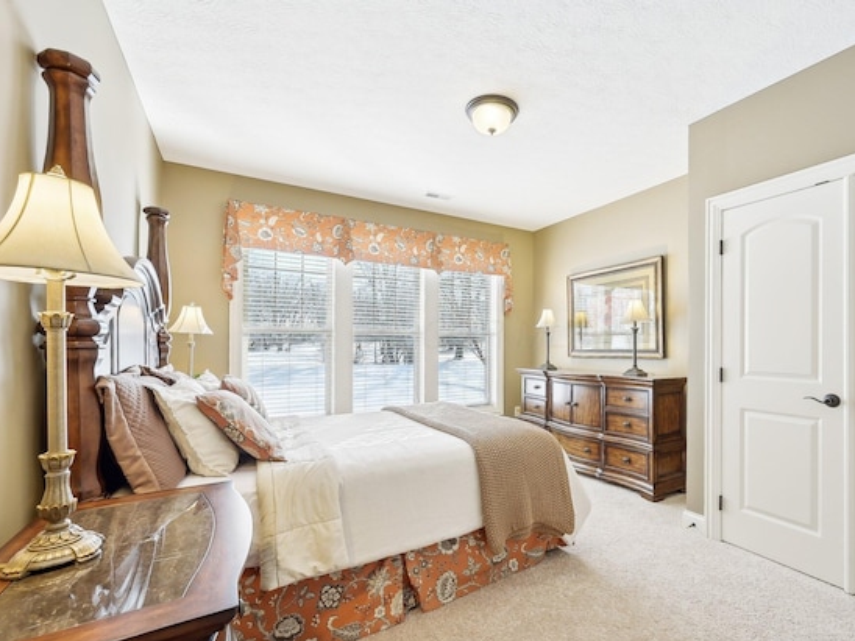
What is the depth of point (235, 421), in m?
1.774
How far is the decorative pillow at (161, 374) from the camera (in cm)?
207.2
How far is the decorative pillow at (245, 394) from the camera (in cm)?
253.3
